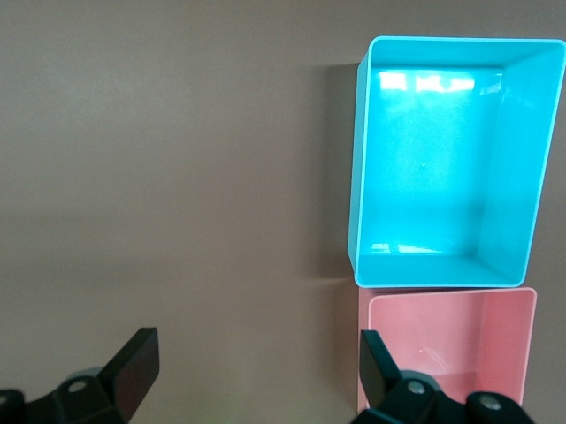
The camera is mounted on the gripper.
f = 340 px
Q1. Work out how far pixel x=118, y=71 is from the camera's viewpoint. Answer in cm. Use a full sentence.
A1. Relative to the camera, pixel x=118, y=71 sits at a depth of 48.3 cm.

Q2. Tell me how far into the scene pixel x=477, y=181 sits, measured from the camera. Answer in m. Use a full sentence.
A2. The z-distance from the camera to pixel x=477, y=181 is 0.543 m.

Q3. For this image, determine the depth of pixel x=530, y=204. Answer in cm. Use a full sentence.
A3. From the viewpoint of this photo, pixel x=530, y=204 is 45.4 cm away.

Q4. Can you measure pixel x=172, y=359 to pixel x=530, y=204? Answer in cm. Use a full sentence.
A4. The direct distance between pixel x=172, y=359 and pixel x=530, y=204 works out to 60.5 cm.

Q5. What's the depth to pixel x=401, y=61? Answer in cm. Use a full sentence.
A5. Pixel x=401, y=61 appears at a camera distance of 48.5 cm.

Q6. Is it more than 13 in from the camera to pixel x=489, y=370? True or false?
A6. true

